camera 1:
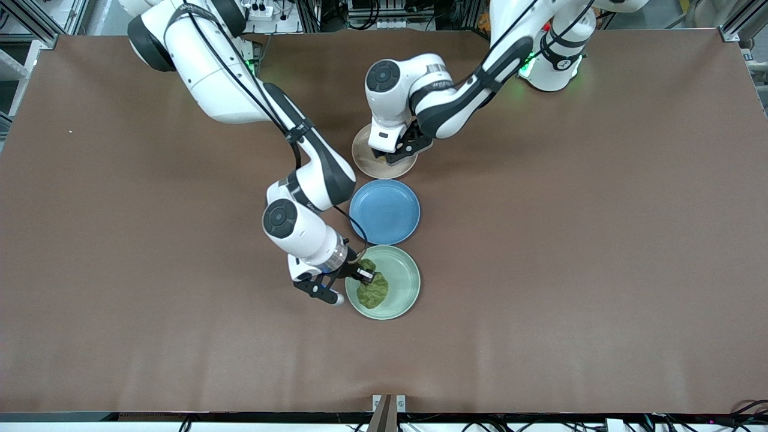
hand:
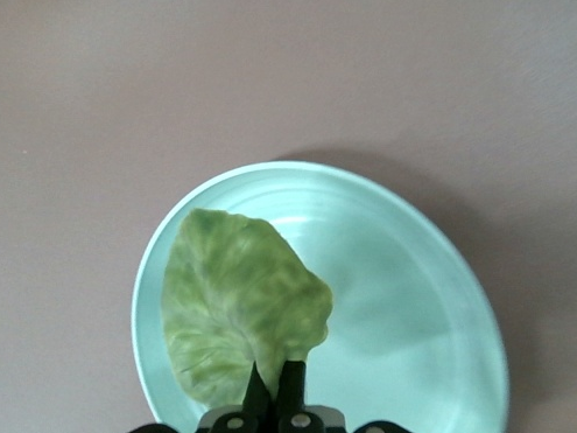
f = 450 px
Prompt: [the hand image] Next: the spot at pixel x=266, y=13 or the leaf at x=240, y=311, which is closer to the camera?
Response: The leaf at x=240, y=311.

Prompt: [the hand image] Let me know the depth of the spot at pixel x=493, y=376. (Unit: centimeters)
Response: 18.6 centimetres.

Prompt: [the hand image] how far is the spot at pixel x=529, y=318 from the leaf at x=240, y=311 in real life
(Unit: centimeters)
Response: 13.6 centimetres.

